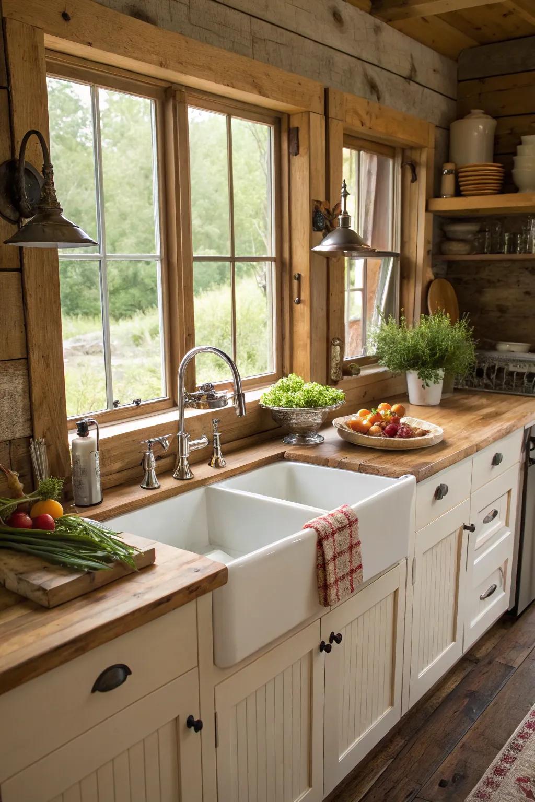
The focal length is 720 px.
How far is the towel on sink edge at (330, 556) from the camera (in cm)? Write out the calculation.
Opposite edges: (326, 513), (346, 599)
Physical span ≈ 22.1 cm
Apparent span = √((346 − 326)² + (599 − 513)²) = 88 px
Distance from the camera = focal length × physical span / apparent span = 720 × 22.1 / 88 = 180.8 cm
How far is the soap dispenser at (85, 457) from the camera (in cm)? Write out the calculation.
Opposite edges: (83, 418), (88, 507)
Physical span ≈ 22.9 cm
Apparent span = √((88 − 83)² + (507 − 418)²) = 89 px
Distance from the camera = focal length × physical span / apparent span = 720 × 22.9 / 89 = 185.3 cm
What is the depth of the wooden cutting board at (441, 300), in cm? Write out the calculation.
Opposite edges: (436, 278), (454, 322)
Physical span ≈ 24.9 cm
Apparent span = √((454 − 436)² + (322 − 278)²) = 48 px
Distance from the camera = focal length × physical span / apparent span = 720 × 24.9 / 48 = 373.5 cm
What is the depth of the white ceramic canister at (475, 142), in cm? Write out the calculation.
Opposite edges: (473, 109), (473, 165)
Physical span ≈ 27.7 cm
Apparent span = 165 − 109 = 56 px
Distance from the camera = focal length × physical span / apparent span = 720 × 27.7 / 56 = 356.1 cm
